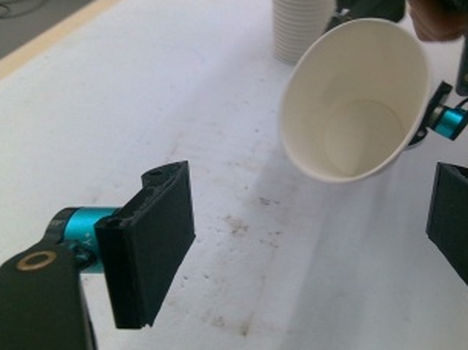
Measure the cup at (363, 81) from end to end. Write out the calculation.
True span ≈ 9.4 cm
Edges: (315, 178), (392, 24)
Span in the image = √((392 − 315)² + (178 − 24)²) = 172 px
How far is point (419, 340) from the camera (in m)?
0.203
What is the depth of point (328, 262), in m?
0.236
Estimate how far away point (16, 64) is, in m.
0.393
